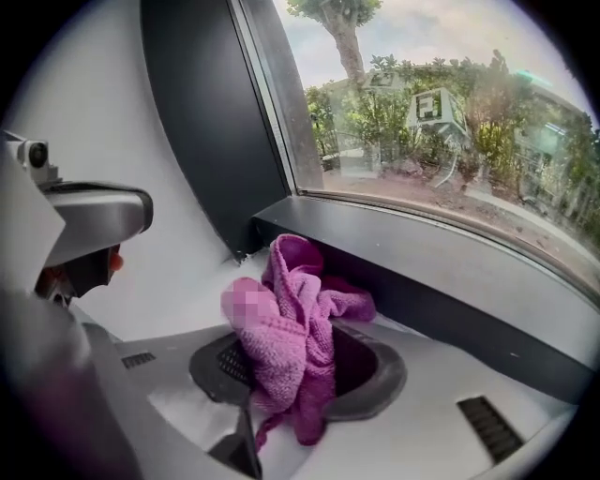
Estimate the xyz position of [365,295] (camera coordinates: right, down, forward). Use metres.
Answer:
(0.049, 0.039, 0.097)

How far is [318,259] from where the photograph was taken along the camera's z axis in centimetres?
10.8

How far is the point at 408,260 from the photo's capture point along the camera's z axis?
7.3cm

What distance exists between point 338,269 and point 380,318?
2.10 inches

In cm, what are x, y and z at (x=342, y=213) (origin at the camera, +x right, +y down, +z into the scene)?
(4.2, -2.9, 13.4)

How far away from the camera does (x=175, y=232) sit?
15.5cm

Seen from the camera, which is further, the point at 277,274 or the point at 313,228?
the point at 313,228

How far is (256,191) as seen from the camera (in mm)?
173

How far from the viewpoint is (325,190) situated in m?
0.182

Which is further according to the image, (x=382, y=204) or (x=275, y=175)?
(x=275, y=175)

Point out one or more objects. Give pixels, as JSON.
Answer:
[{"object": "rail", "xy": [449, 280]}]

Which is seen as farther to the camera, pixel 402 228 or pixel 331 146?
pixel 331 146

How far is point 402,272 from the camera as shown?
69 mm

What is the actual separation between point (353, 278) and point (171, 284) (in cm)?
24.1

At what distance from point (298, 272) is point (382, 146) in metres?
0.141

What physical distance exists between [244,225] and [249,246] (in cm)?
3.1

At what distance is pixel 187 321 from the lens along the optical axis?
0.138 m

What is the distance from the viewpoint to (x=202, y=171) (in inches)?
4.83
